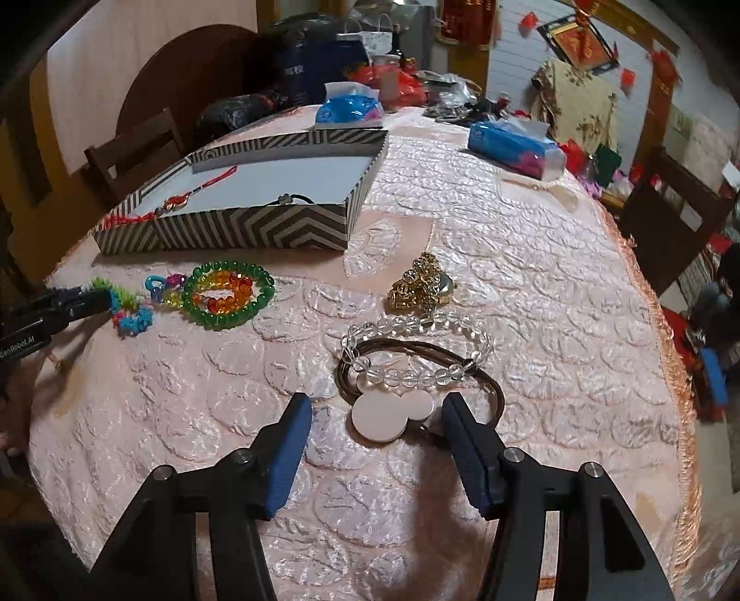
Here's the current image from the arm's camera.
What's the depth of the gold ornament at pixel (x=418, y=285) in this frame? Measure in inches.
Answer:
approx. 6.3 inches
In this picture, how far from the camera is the tray at pixel (x=231, y=227)? Measure in inches.
Answer:
approx. 7.2 inches
Give an estimate of the distance between the gold ornament at pixel (x=418, y=285) and the tray at pixel (x=231, y=227). Measure in inches.
Answer:
approx. 5.6 inches
What's the length of the vector from the point at (x=280, y=392) to the point at (x=267, y=371)? Measure in inches.
Answer:
approx. 0.6 inches
What depth does the camera see the point at (x=327, y=467) at? Measure in inches.
Answer:
approx. 4.2 inches
